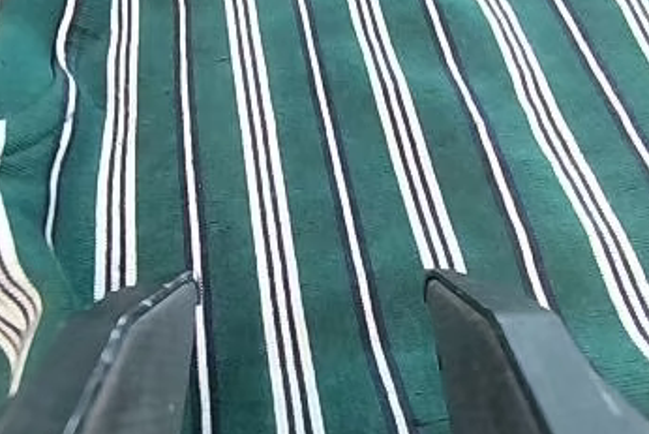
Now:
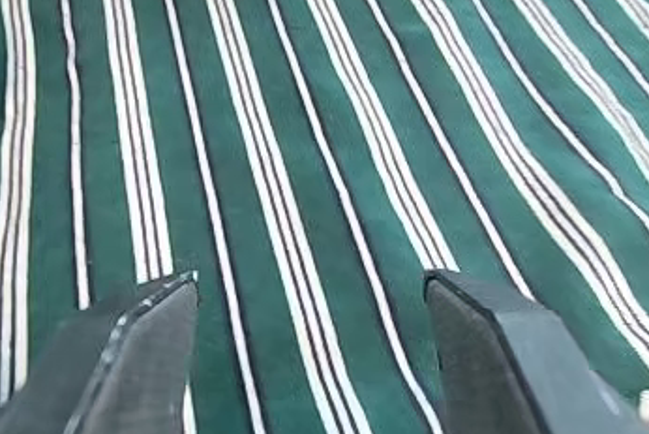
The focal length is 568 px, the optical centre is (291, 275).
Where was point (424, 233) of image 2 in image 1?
[575, 175]
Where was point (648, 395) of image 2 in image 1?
out of view
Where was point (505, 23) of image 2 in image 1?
out of view
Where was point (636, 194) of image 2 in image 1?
out of view
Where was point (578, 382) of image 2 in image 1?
on the gripper
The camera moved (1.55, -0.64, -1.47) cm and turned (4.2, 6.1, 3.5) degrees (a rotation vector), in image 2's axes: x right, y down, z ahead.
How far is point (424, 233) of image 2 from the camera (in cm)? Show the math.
Match in image 1: (575, 175)
Lens distortion: small
Without the rotation = (575, 175) rotated by (-4.2, -6.1, -3.5) degrees = (496, 207)
Shift in x = 496 - 424 = 72 px
Pixels from centre = 496 - 291 = 205 px
Depth = (focal length · move right - pixels from centre · move ahead) / shift = (568 · 1.55 - 205 · (-1.47)) / 72 = (880.4 - (-301.35)) / 72 = 1181.75 / 72 = 16.4 cm
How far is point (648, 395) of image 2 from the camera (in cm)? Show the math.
Match in image 1: out of view, so can't triangulate
Estimated depth ≈ 13.6 cm
